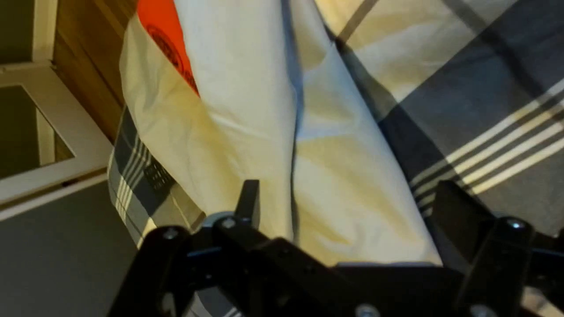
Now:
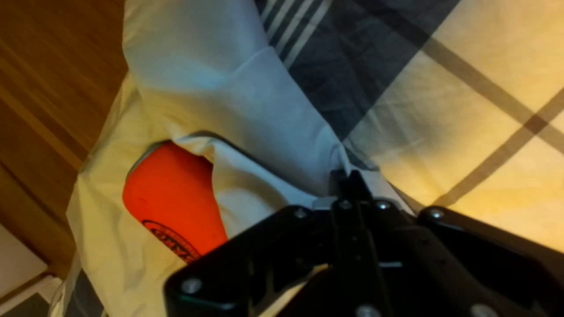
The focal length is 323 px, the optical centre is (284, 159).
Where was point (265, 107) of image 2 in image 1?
out of view
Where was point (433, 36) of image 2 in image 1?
out of view
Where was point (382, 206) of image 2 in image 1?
on the gripper
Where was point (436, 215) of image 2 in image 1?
on the gripper
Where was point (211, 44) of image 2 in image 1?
out of view
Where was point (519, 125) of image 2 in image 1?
out of view
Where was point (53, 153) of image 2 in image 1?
hidden
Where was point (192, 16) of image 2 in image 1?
out of view
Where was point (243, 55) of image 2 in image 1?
out of view
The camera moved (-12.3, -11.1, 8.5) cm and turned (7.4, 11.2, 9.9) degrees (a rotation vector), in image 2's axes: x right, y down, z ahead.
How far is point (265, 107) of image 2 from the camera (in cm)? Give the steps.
Same point in image 1: out of view, so can't triangulate
Depth by eye ≈ 18.8 cm
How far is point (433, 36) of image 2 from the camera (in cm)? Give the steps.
Same point in image 1: out of view, so can't triangulate
Depth by eye ≈ 18.1 cm
